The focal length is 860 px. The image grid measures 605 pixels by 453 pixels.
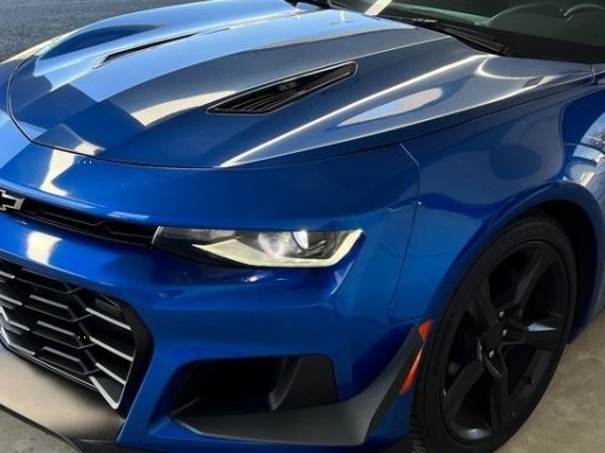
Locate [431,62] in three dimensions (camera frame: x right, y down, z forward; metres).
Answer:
(0.39, -0.49, 2.55)

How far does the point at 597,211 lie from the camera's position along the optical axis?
251 cm

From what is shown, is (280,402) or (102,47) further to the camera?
(102,47)

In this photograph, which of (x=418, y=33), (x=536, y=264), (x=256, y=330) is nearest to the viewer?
(x=256, y=330)

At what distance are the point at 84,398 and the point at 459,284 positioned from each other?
3.01 feet

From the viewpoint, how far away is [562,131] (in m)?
2.39

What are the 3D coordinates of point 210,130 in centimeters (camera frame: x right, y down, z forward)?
(-22, -24, 215)

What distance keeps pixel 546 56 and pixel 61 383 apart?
5.64 ft

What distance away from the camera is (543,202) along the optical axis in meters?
2.29

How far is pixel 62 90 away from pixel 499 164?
1218 millimetres

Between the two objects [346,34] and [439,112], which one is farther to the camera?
[346,34]

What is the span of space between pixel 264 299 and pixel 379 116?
0.59 meters

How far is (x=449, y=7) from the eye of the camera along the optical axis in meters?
3.12

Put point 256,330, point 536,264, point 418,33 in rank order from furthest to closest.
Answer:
point 418,33, point 536,264, point 256,330

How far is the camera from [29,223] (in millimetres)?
2099

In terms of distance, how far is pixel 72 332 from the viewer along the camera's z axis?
6.92 ft

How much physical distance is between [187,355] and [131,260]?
0.78ft

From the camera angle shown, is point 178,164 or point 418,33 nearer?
point 178,164

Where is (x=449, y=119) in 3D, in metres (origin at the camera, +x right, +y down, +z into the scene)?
(0.38, -0.28, 2.20)

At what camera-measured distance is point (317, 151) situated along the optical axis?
2.05 meters

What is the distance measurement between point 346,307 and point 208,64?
3.23 feet

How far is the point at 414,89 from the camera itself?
2.34 m

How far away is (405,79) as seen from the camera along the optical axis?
2.41 m
